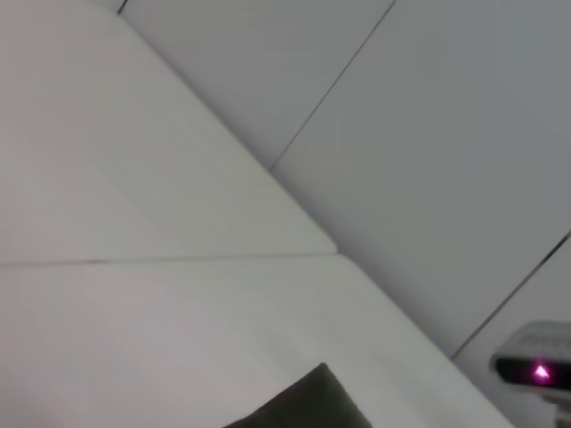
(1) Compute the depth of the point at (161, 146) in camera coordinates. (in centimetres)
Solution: 92.9 cm.
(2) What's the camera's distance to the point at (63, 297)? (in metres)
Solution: 0.561 m.
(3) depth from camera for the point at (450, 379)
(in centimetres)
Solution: 91.2 cm.
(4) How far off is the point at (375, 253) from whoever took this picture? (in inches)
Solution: 41.7 in.
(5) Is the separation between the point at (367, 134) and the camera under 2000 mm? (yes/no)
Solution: Yes.
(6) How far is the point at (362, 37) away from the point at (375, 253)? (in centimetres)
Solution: 31.6 cm.
